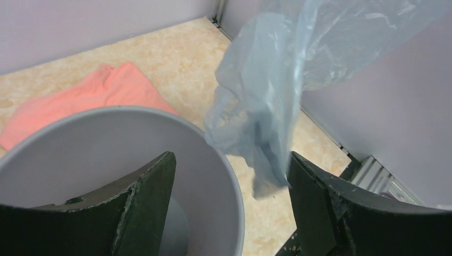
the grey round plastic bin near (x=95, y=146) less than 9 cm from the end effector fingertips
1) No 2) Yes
1

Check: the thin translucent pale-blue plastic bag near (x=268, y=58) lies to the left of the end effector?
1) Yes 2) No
2

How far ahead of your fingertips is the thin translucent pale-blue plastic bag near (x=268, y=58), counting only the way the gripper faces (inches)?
0.6 in.

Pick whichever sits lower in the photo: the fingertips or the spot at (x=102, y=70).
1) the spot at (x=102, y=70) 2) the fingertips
2

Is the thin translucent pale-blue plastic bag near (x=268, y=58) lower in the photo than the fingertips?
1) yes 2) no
2

